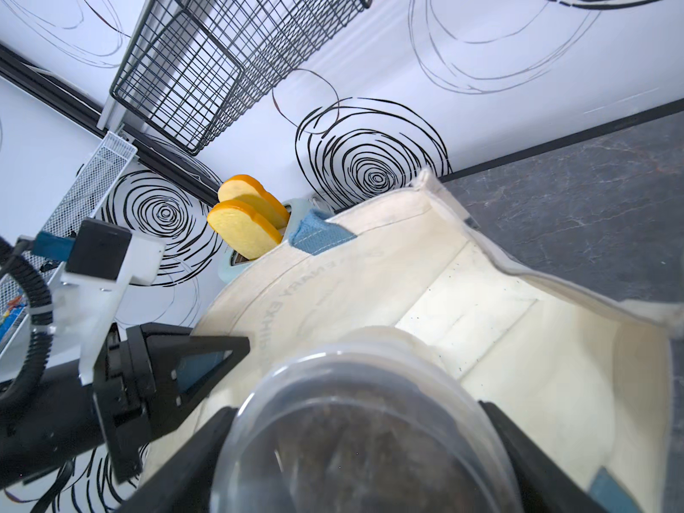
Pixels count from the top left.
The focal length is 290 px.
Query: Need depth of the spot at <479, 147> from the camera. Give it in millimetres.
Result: ~448 millimetres
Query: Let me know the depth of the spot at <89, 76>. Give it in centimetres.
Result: ~56 centimetres
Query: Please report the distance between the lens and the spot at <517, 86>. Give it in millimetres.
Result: ~358 millimetres
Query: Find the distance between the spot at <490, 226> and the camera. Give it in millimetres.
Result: ~386 millimetres
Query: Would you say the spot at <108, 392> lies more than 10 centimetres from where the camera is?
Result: yep
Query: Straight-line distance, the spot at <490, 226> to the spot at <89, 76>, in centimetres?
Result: ~75 centimetres
